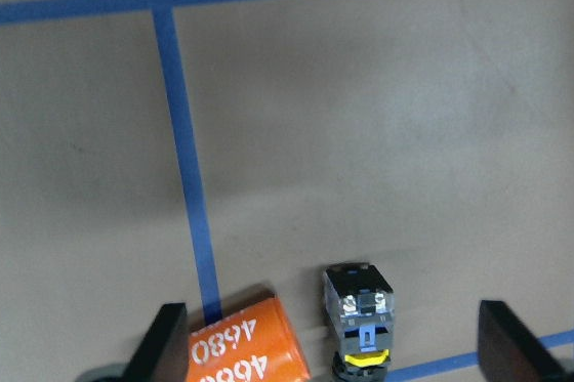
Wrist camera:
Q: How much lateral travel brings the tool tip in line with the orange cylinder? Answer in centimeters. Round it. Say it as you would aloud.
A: Four centimetres left
